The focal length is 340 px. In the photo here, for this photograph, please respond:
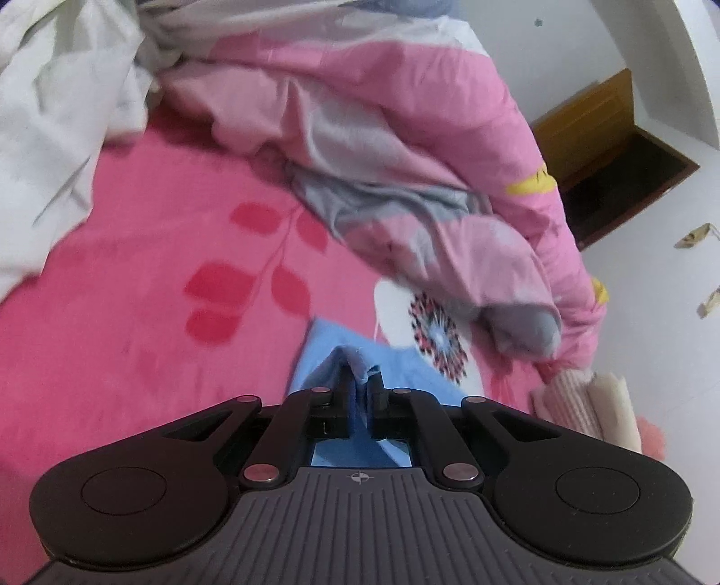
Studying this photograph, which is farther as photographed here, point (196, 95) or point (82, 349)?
point (196, 95)

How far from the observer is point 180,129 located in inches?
10.19

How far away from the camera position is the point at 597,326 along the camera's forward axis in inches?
30.40

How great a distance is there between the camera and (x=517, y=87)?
6.177ft

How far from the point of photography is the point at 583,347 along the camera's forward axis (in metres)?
0.749

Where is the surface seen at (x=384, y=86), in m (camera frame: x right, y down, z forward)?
(0.023, -0.199, 0.275)

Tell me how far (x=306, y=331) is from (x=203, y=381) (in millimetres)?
111

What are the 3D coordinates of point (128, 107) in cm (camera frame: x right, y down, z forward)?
(-16.8, -13.6, 17.2)

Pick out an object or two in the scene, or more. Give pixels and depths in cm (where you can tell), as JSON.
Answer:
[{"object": "big pink quilt", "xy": [405, 134], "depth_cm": 34.3}, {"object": "pink bed sheet", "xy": [135, 279], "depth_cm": 17.6}, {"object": "blue cloth", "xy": [407, 371], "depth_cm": 34.5}, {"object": "white blanket", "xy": [53, 112]}]

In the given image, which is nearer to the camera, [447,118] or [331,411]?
[331,411]

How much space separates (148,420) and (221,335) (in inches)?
3.17

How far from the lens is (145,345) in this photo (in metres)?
0.162

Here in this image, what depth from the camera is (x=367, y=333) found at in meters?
0.342

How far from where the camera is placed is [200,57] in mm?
225

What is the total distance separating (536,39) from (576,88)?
18.47 inches

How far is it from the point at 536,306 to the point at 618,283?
163.5cm

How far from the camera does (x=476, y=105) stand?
0.311 metres

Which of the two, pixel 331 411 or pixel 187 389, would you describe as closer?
pixel 331 411
